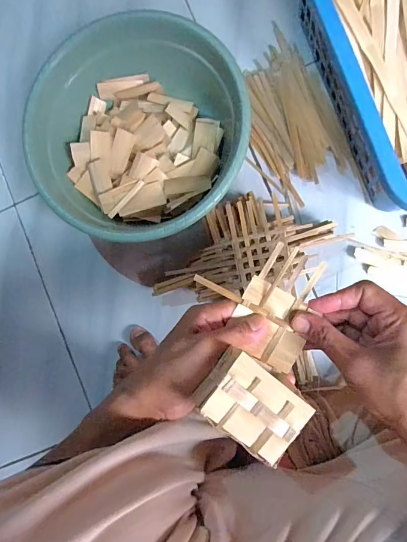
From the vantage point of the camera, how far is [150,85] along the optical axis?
1.770 ft

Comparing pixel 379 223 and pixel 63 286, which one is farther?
pixel 63 286

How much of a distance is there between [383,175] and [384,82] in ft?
0.46

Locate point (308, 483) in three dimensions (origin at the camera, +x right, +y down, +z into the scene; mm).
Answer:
(111, 225, 358)

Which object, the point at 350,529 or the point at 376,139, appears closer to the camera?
the point at 350,529

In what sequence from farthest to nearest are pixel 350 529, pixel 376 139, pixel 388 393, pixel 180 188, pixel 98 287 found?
pixel 98 287, pixel 180 188, pixel 376 139, pixel 350 529, pixel 388 393

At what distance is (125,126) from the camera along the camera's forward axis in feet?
1.69

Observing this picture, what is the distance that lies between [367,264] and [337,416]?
0.22 meters

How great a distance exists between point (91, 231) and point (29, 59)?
0.36m

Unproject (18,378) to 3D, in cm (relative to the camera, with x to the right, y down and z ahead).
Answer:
(-30.2, 17.6, 56.6)

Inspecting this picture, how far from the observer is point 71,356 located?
0.56 m

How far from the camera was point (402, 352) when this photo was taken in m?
0.26

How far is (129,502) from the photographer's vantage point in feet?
0.63

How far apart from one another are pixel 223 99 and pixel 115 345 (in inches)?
15.66

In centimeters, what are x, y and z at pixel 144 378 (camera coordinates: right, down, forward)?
(-4.9, 8.9, 28.4)

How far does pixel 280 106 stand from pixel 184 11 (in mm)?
227

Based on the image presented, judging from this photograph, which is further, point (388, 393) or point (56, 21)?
point (56, 21)

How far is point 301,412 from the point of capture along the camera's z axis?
249mm

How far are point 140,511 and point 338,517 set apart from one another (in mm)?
203

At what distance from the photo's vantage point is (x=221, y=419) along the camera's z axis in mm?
247

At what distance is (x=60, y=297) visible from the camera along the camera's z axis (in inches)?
22.30

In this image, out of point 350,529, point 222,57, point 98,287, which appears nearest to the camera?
point 350,529

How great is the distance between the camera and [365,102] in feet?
1.28
